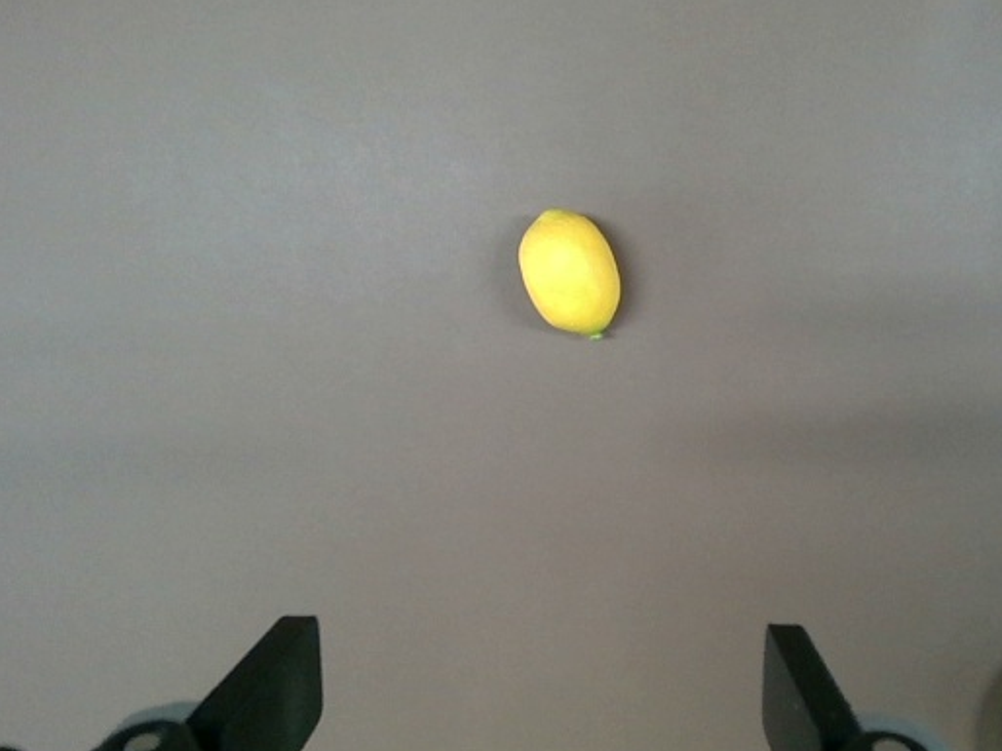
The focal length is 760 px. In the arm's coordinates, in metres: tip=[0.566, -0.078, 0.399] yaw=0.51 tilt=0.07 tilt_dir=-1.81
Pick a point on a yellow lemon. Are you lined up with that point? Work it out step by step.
Yellow lemon: pixel (570, 276)
Going straight down, the gripper lands at: (602, 383)
Offset right in the image ≈ -0.017 m
Offset up in the image ≈ 0.080 m
Image right, in the arm's axes = (cos(yaw), sin(yaw)) = (cos(0.51), sin(0.51)) = (0.873, 0.488)
Image up, in the arm's axes = (-sin(yaw), cos(yaw)) = (-0.488, 0.873)
Move = offset right · image right + offset up · image up = -0.017 · (0.873, 0.488) + 0.080 · (-0.488, 0.873) = (-0.054, 0.062) m
Goal = tip + move = (0.566, -0.078) + (-0.054, 0.062) = (0.512, -0.016) m
Distance to move = √((-0.054)² + 0.062²) = 0.082 m
Lined up (within 0.02 m)? 0.082 ≥ 0.02, so no
